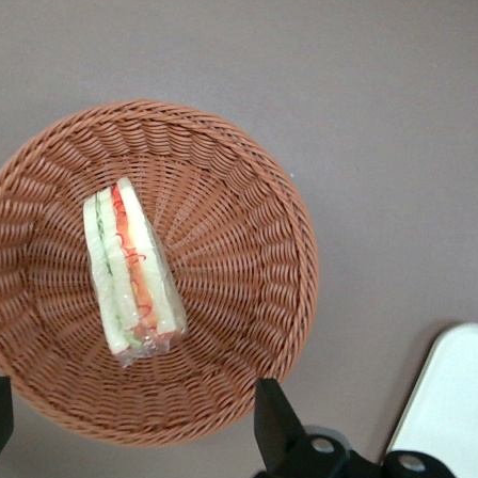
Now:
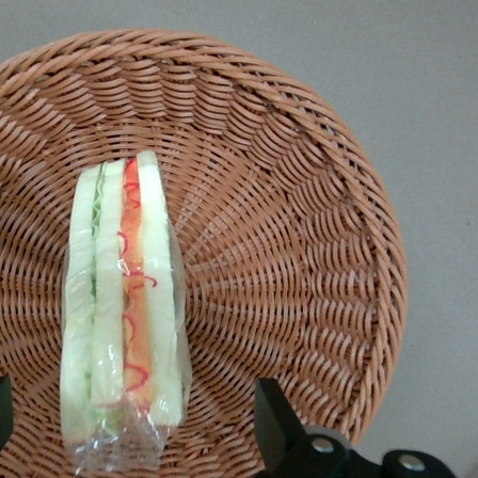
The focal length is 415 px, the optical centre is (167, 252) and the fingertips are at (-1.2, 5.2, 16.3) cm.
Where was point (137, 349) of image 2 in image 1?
[142, 295]
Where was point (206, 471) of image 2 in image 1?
[218, 383]
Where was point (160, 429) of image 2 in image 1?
[165, 335]
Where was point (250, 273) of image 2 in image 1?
[212, 241]
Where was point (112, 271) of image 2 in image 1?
[118, 256]
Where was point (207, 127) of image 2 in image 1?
[159, 152]
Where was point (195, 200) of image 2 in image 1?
[163, 201]
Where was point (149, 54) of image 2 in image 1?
[108, 119]
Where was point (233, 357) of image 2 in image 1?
[217, 302]
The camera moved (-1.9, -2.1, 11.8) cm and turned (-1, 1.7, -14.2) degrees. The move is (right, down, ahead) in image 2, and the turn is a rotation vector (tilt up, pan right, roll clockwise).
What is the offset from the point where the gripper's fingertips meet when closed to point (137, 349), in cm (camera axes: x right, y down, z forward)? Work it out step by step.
In image 1: (142, 295)
Lens distortion: small
Without the rotation = (142, 295) rotated by (1, -1.7, 14.2) degrees = (121, 279)
Shift in y = 279 - 349 = -70 px
Pixels from centre = 279 - 252 = 27 px
Depth = (focal length × move down - pixels from centre × move ahead) / shift = (415 × (-2.1) - 27 × 11.8) / (-70) = (-871.5 - 318.6) / (-70) = -1190.1 / (-70) = 17.0 cm
Right of the camera = (x - centre x) × depth / focal length = (137 - 167) × 17.0 / 415 = -1.2 cm
Down from the camera = (y - centre y) × depth / focal length = (349 - 252) × 17.0 / 415 = 4.0 cm
Offset = (right, down, depth) - fingertips = (-1.2, 4.0, 17.0) - (-1.2, 5.2, 16.3) = (0.0, -1.2, 0.7) cm
Would closing now pinch that exact spot? maybe
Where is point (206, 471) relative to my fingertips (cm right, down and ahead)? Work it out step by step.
In image 1: (218, 383)
Lens distortion: small
Without the rotation = (218, 383) rotated by (1, -1.7, 14.2) degrees = (173, 382)
Shift in y = 382 - 471 = -89 px
Pixels from centre = 382 - 252 = 130 px
Depth = (focal length × move down - pixels from centre × move ahead) / shift = (415 × (-2.1) - 130 × 11.8) / (-89) = (-871.5 - 1534) / (-89) = -2405.5 / (-89) = 27.0 cm
Right of the camera ≈ 2.6 cm
Down from the camera ≈ 14.4 cm
Offset = (right, down, depth) - fingertips = (2.6, 14.4, 27.0) - (-1.2, 5.2, 16.3) = (3.8, 9.2, 10.7) cm
Would closing now pinch that exact spot? no
